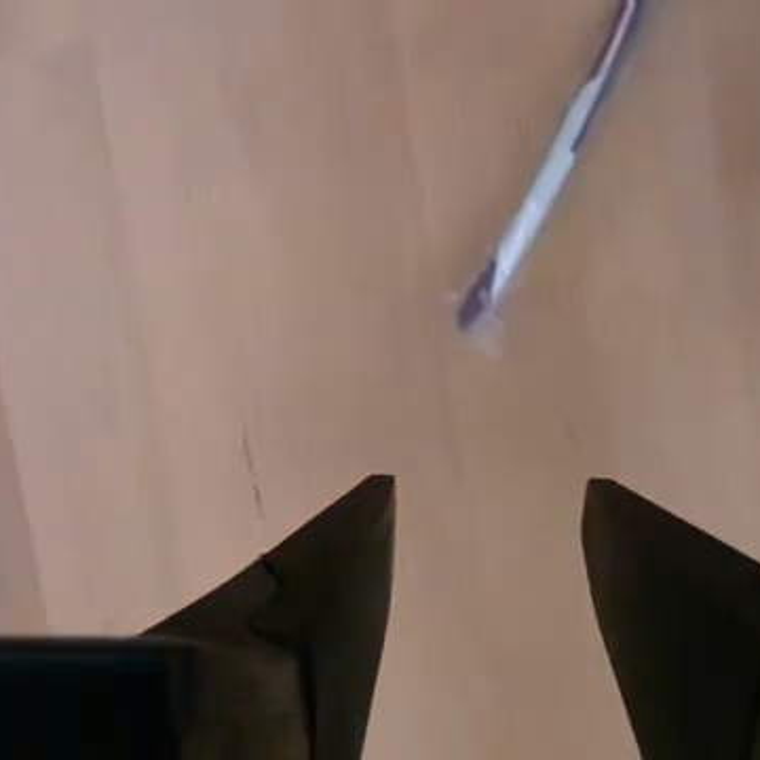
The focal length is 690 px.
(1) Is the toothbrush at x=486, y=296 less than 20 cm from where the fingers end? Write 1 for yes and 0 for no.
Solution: 1
